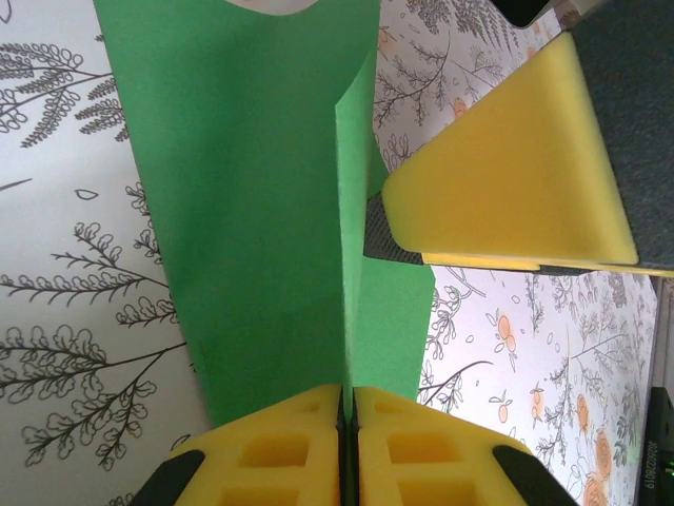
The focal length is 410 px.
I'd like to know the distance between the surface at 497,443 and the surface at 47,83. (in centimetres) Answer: 11.6 cm.
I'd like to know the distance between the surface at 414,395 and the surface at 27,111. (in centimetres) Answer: 14.1 cm.
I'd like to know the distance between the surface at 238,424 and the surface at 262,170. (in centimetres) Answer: 7.4 cm.
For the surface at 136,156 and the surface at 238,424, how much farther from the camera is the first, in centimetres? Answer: 2.9 cm.
